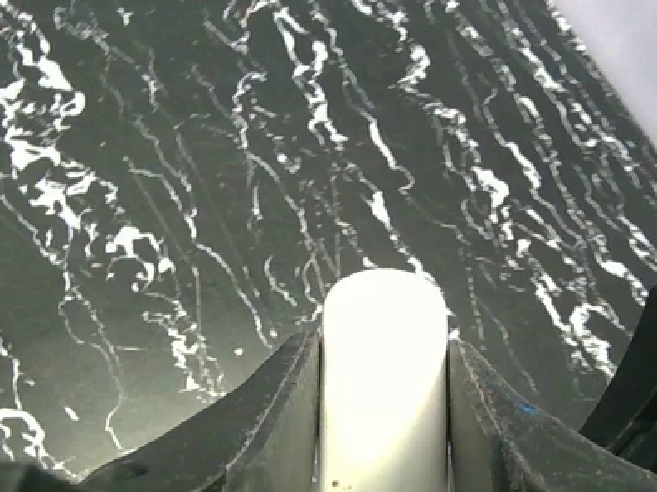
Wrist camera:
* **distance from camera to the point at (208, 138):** 49.4 centimetres
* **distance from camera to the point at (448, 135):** 59.1 centimetres
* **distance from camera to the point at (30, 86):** 46.4 centimetres
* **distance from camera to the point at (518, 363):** 49.2 centimetres
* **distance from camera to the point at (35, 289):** 39.6 centimetres
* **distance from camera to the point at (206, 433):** 9.0 centimetres
